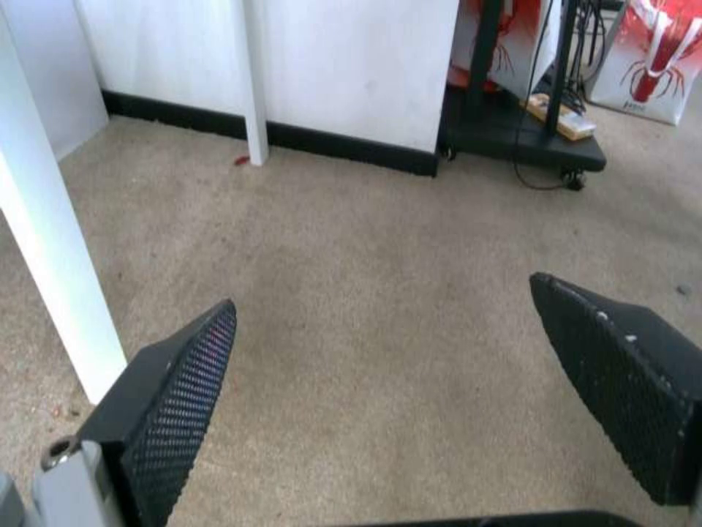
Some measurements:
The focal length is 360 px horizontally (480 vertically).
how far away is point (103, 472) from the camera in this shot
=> 70 mm.
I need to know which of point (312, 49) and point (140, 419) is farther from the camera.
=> Point (312, 49).
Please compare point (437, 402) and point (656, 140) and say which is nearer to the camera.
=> Point (437, 402).
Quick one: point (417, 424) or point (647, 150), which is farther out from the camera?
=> Point (647, 150).
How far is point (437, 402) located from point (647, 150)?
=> 1067 mm.
